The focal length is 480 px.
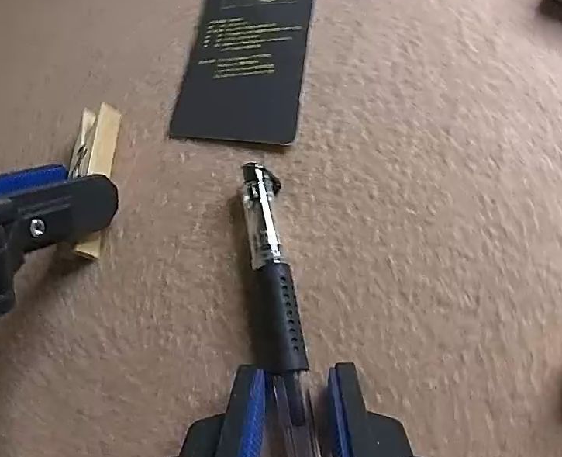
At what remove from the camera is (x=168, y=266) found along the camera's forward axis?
0.501ft

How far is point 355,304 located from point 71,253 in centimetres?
10.3

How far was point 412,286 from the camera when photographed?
0.433 feet

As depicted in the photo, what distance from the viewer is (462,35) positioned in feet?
0.536

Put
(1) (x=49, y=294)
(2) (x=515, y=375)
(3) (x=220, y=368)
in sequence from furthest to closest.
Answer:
1. (1) (x=49, y=294)
2. (3) (x=220, y=368)
3. (2) (x=515, y=375)

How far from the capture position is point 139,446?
0.429ft

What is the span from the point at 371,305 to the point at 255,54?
10.8 centimetres

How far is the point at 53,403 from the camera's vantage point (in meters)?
0.143

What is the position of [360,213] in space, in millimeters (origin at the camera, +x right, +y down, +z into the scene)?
(24, -5, 145)

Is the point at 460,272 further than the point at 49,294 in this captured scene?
No

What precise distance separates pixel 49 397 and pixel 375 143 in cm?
14.0

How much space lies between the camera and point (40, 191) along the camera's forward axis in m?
0.130

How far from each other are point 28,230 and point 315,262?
0.084m

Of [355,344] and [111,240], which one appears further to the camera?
[111,240]

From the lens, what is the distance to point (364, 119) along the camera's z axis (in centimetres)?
15.7

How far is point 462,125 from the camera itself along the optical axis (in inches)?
5.85

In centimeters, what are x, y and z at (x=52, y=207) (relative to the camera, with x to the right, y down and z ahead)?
(-6.7, -0.7, 12.9)

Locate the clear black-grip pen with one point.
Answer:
[285,339]
